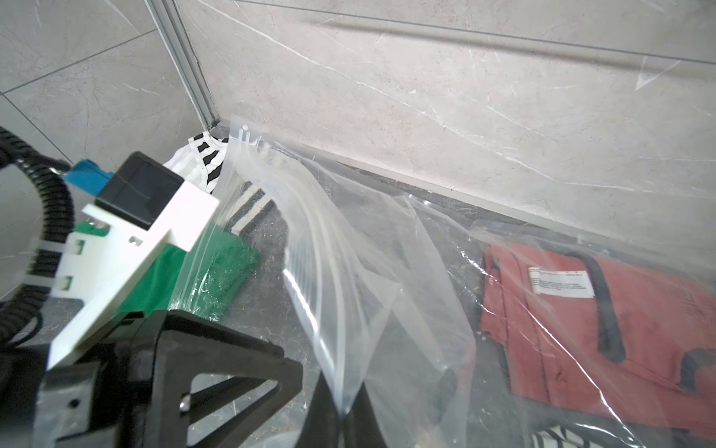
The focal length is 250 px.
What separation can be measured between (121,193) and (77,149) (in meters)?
0.516

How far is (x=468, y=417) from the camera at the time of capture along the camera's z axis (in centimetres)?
27.2

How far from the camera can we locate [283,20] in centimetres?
40.6

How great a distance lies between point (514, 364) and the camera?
0.299m

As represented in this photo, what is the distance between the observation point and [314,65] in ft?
1.423

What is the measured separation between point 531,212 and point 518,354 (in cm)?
24.6

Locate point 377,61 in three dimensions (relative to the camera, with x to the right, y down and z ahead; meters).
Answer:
(0.047, -0.233, 0.384)

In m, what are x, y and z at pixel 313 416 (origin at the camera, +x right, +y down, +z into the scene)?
(-0.008, 0.045, 0.062)

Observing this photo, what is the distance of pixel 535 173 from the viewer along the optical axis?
39.4 centimetres

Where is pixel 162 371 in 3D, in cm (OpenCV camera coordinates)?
(-6.8, 5.0, 9.2)

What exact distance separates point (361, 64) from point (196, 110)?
17.25 inches

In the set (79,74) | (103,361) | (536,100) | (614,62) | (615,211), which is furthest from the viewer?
(79,74)

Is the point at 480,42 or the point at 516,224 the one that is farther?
the point at 516,224

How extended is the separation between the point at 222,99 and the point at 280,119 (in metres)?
0.164

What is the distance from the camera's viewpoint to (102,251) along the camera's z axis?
107mm

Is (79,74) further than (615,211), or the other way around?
(79,74)

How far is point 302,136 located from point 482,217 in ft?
1.295

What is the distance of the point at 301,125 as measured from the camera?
1.767 feet

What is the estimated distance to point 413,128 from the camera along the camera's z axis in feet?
1.420

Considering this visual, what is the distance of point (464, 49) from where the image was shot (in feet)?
1.077

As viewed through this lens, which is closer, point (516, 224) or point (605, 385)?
point (605, 385)

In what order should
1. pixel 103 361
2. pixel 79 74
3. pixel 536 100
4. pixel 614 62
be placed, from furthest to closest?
pixel 79 74, pixel 536 100, pixel 614 62, pixel 103 361

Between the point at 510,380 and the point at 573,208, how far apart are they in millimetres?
287
